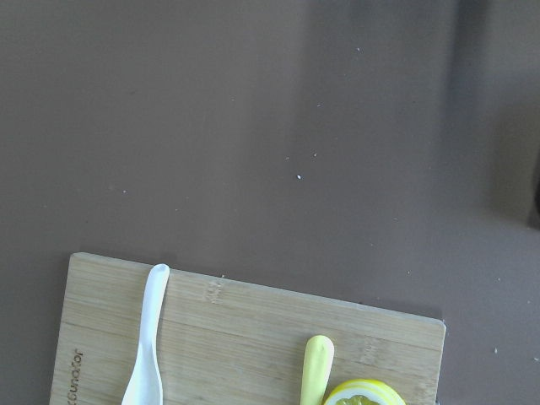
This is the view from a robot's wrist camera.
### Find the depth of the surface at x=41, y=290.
38.5 cm from the camera.

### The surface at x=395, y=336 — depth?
Depth: 30.2 cm.

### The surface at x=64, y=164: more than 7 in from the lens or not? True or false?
True.

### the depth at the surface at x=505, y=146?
Estimated at 30.7 cm.

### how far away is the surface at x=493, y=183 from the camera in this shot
30.8 cm or so.

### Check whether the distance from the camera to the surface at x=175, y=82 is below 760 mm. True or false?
True.

